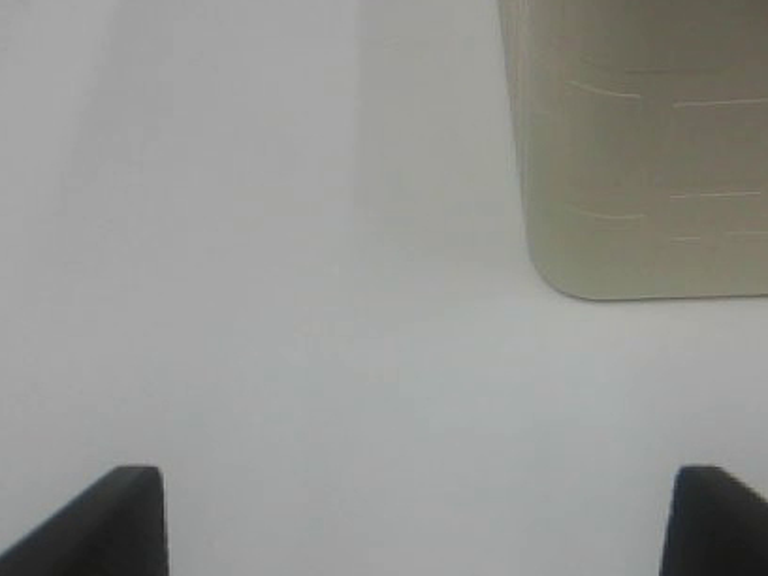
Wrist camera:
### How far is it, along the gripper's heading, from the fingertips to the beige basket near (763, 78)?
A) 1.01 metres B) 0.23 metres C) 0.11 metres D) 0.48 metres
B

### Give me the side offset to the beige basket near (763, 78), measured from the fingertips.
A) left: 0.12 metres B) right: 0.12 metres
B

